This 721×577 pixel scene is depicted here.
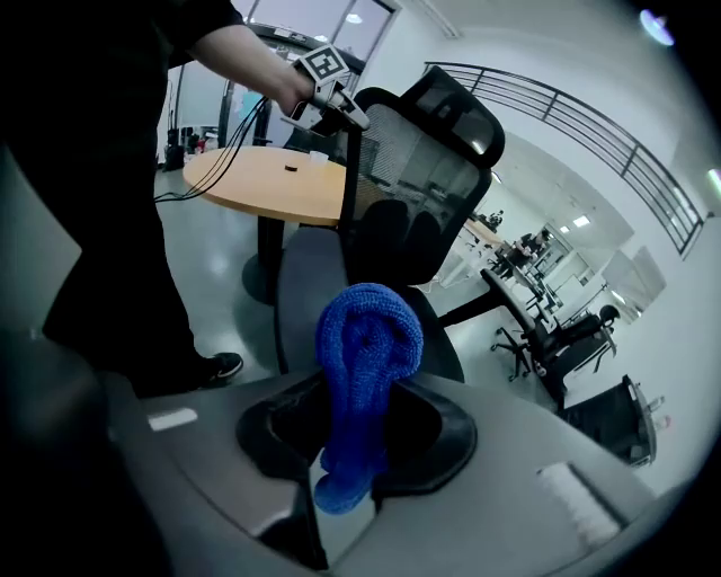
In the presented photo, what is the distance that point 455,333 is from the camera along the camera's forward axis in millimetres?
1454

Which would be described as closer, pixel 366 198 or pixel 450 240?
pixel 366 198

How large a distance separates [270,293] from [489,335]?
218.0 cm

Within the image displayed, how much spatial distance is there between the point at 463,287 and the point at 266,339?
2.356 meters

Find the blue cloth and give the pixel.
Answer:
(368, 333)

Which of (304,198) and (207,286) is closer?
(304,198)

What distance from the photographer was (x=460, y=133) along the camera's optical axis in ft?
1.126

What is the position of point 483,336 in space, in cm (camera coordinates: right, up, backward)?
(135.1, -61.4, -156.8)

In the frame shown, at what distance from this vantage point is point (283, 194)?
17.69 inches

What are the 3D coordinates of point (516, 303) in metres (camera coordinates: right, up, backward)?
(0.455, -0.068, -0.390)

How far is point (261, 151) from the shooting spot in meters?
0.762

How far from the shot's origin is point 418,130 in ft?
1.150

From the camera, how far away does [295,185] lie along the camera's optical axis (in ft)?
1.746

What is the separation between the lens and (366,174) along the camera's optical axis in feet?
1.274

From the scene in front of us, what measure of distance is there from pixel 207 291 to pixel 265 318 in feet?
1.419

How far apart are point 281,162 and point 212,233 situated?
1021mm

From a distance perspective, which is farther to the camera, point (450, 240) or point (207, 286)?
point (207, 286)

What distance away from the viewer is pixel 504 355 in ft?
4.774
